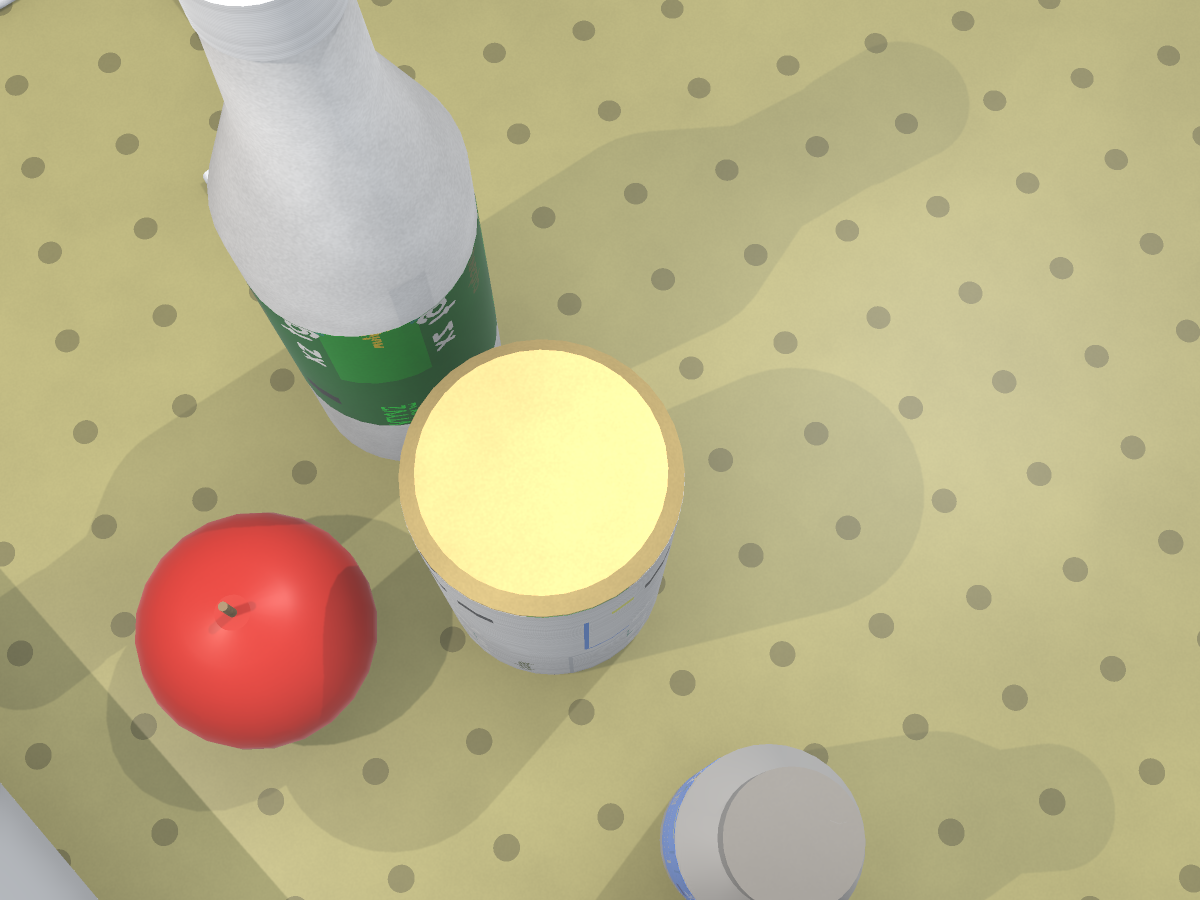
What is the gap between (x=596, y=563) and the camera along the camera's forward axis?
0.319 m

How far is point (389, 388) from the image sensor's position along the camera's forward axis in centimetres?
38.0

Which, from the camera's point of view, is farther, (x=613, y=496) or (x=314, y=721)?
(x=314, y=721)

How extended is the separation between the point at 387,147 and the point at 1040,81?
11.17 inches

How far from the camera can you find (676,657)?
1.429ft

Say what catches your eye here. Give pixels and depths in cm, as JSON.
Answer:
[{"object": "can", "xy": [544, 501], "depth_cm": 32.3}]

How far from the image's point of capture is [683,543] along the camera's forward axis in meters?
0.445

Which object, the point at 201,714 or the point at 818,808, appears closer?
the point at 818,808

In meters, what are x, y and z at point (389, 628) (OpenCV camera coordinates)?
(-0.065, 0.055, 0.437)

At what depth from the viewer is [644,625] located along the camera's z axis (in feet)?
1.437

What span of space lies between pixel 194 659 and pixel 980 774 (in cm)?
23.0

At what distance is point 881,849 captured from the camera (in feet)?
1.381

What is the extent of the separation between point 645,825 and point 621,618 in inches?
3.57

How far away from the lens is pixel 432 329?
1.161ft

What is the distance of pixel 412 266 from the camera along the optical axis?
1.043 ft

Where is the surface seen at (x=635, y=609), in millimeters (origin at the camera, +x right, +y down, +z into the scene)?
(9, 41, 369)

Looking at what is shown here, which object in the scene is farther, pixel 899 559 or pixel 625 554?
pixel 899 559

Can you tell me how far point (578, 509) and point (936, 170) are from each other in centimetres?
22.4
